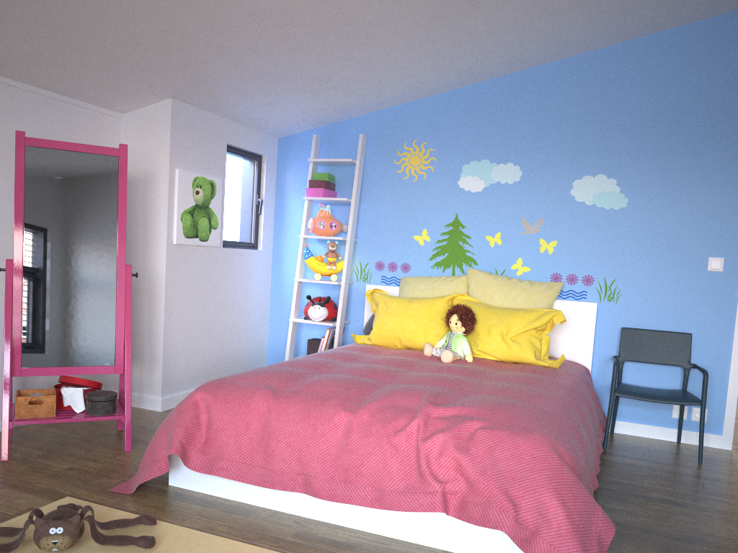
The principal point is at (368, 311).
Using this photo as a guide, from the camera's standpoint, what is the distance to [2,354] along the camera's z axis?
127 inches

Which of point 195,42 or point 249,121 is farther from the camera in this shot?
point 249,121

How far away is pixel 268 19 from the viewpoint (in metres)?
2.91

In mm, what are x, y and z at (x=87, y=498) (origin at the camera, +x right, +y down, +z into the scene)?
(-1096, 729, 2485)

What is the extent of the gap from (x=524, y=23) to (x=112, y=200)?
232 cm

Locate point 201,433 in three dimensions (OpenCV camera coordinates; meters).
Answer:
(-0.67, 0.49, 2.55)

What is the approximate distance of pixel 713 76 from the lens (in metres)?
3.70

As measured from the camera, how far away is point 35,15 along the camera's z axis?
8.47 feet

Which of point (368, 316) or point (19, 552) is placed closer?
point (19, 552)

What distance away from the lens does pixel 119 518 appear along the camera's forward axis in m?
2.31

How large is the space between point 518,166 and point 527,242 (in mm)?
494

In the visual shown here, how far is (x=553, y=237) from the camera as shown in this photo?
4.09 m

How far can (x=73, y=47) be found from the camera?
2.90 m

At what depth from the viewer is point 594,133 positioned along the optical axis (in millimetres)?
3964

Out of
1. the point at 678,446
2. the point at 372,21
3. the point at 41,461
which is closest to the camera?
the point at 41,461

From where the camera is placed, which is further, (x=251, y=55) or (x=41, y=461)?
(x=251, y=55)

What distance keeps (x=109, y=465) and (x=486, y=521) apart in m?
1.76

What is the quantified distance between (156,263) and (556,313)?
234 centimetres

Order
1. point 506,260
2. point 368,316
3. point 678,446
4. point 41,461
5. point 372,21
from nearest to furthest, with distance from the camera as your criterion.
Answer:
point 41,461 → point 372,21 → point 678,446 → point 506,260 → point 368,316

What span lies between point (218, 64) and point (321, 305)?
1.68 metres

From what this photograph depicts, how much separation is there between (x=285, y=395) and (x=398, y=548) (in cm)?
74

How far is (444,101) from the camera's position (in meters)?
4.31

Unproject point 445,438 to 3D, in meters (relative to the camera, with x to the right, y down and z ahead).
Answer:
(0.26, 0.44, 2.21)
